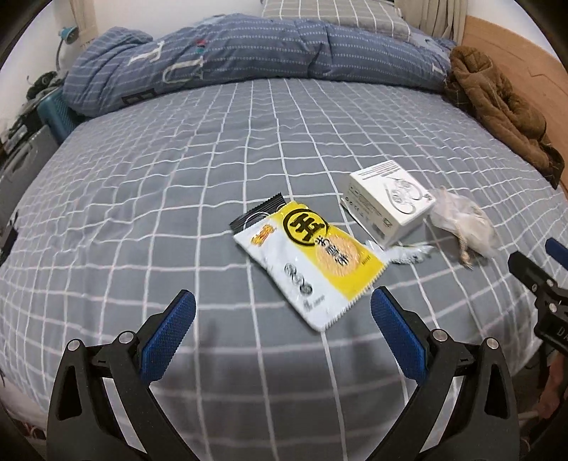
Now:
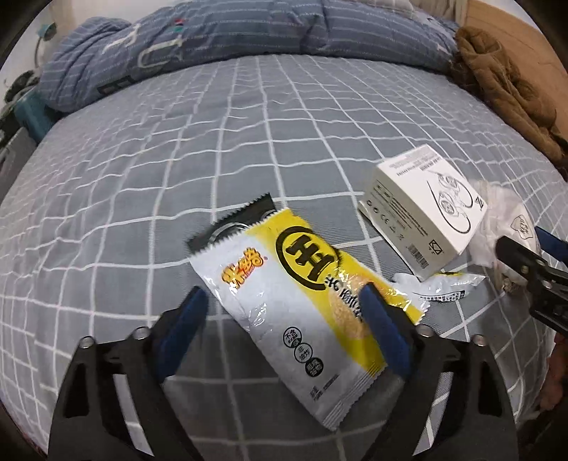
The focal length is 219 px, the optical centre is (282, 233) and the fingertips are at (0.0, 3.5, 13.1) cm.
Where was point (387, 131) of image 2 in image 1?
[370, 150]
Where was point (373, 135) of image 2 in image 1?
[358, 154]
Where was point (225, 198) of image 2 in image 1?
[251, 195]
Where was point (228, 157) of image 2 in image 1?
[252, 168]
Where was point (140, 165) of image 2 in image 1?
[183, 169]
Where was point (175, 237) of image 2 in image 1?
[217, 218]
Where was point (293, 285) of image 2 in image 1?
[292, 245]
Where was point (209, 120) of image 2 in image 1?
[235, 139]
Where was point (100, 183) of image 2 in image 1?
[147, 180]
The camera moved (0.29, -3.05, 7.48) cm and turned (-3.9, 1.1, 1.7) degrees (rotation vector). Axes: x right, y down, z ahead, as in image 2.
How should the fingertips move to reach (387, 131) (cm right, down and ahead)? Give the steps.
In image 1: (370, 150)
Lens distortion: too large to triangulate
Depth by eye ≈ 20.5 cm
Right of the camera ≈ 11.7 cm
Down from the camera ≈ -11.4 cm
From the fingertips = (right, down, depth) − fingertips = (11.7, -11.4, 20.5) − (0.0, 3.5, 13.1) = (11.7, -14.9, 7.4) cm
Would closing now pinch that exact spot? no
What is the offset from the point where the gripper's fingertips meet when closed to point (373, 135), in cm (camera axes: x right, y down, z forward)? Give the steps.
In image 1: (358, 154)
Lens distortion: too large to triangulate
Depth by eye ≈ 19.8 cm
Right of the camera ≈ 9.5 cm
Down from the camera ≈ -10.2 cm
From the fingertips = (right, down, depth) − fingertips = (9.5, -10.2, 19.8) − (0.0, 3.5, 13.1) = (9.5, -13.7, 6.7) cm
Would closing now pinch that exact spot? no
